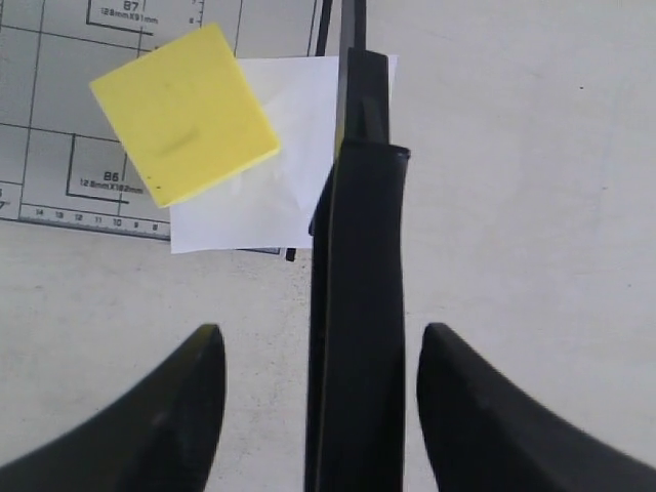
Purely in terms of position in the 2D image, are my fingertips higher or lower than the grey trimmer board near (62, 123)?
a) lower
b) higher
a
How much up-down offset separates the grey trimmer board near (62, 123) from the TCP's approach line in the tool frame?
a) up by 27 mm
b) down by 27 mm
a
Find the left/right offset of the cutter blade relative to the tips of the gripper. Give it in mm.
Right by 8 mm
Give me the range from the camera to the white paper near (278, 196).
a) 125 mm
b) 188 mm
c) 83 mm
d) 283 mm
d
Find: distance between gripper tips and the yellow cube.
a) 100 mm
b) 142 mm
b
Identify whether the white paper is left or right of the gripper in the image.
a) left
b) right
a
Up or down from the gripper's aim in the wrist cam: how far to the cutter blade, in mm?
Up by 17 mm
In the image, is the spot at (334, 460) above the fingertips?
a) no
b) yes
a
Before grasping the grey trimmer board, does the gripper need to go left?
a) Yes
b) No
a
